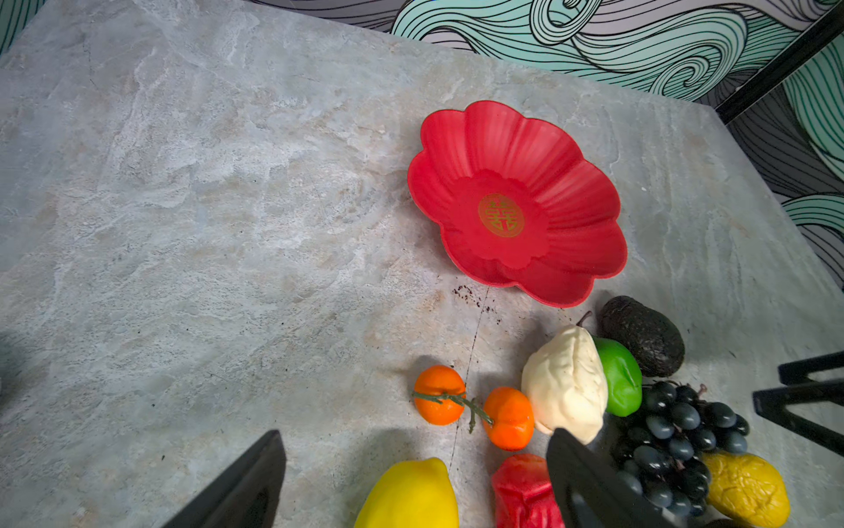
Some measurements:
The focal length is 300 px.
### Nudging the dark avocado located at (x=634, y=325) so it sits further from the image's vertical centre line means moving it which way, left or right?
right

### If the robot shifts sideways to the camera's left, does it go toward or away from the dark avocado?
away from

